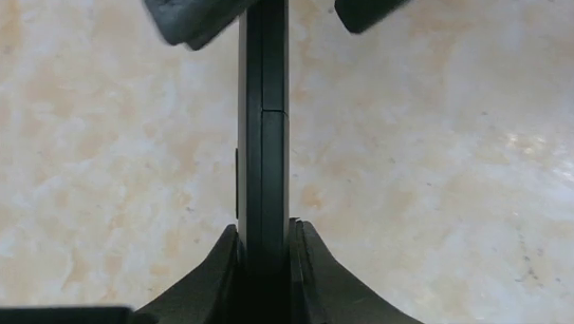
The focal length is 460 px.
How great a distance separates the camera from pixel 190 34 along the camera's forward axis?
77mm

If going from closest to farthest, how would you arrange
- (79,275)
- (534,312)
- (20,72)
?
(534,312) < (79,275) < (20,72)

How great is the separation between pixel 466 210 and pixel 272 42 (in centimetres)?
17.8

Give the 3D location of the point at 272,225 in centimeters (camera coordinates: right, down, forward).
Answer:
(-0.4, 1.5, 11.0)

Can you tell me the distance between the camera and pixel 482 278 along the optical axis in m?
0.244

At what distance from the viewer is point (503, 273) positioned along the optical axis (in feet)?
0.796

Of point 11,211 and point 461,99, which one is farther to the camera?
point 11,211

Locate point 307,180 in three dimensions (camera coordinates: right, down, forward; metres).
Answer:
(0.011, 0.011, 0.264)

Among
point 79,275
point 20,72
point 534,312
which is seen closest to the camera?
point 534,312

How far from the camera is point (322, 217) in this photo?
26.1 centimetres

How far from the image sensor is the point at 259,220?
0.109m

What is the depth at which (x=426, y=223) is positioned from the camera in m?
0.252

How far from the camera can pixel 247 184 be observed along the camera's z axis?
110mm

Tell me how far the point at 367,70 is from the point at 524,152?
0.096 metres

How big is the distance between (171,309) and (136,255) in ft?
0.694

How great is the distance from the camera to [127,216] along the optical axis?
0.280 m

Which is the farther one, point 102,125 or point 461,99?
point 102,125

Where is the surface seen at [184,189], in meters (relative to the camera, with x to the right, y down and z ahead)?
(-0.063, 0.017, 0.276)

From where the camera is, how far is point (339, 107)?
0.266m

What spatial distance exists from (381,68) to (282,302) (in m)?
0.188

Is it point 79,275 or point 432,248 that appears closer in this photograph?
point 432,248

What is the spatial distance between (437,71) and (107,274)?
0.231m

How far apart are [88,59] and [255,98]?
0.750 feet
